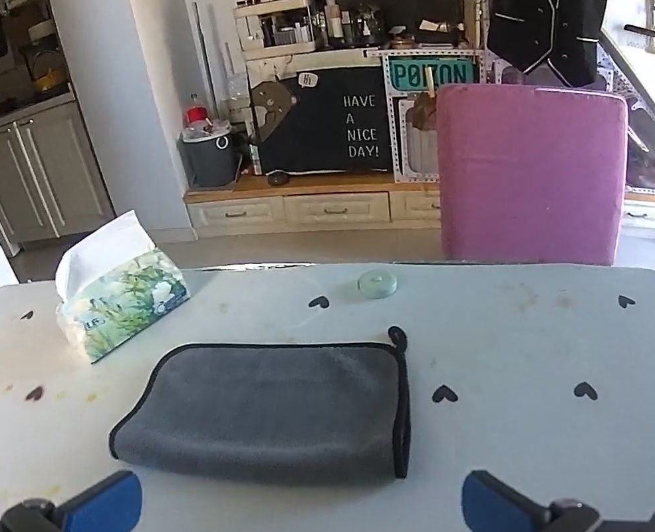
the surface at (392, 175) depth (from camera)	220.2 centimetres.
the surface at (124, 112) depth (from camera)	213.8 centimetres.
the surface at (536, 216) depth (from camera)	182.0 centimetres.
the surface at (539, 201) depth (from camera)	179.2 centimetres.
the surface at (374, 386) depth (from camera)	50.0 centimetres.
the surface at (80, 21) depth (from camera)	188.3 centimetres.
